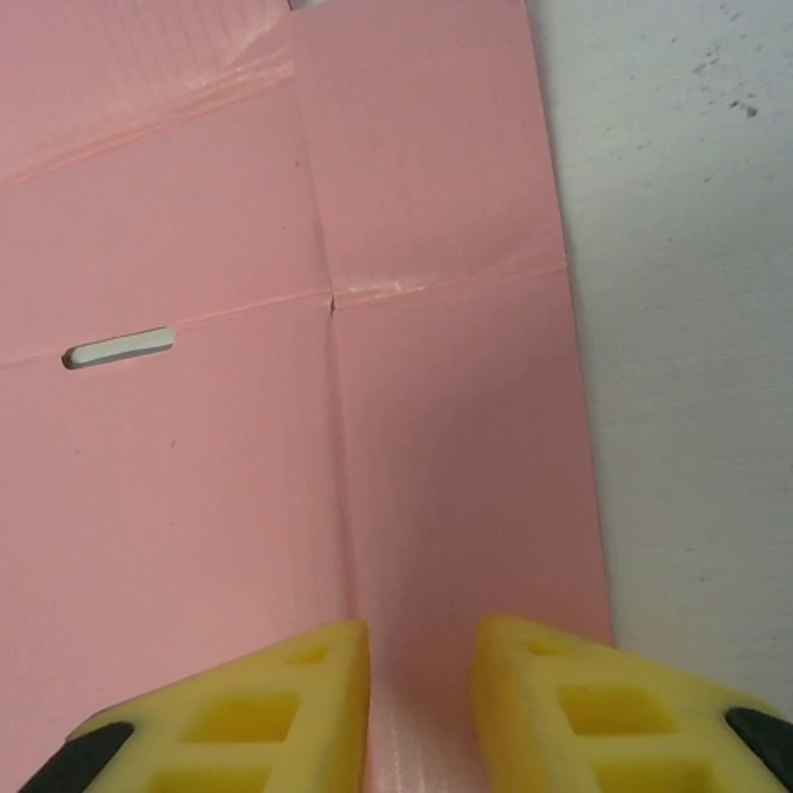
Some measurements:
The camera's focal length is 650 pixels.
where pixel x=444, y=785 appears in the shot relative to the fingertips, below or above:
below
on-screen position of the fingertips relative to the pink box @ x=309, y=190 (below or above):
below
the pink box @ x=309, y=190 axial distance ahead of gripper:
43 mm
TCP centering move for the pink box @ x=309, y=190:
left 19 mm, up 57 mm
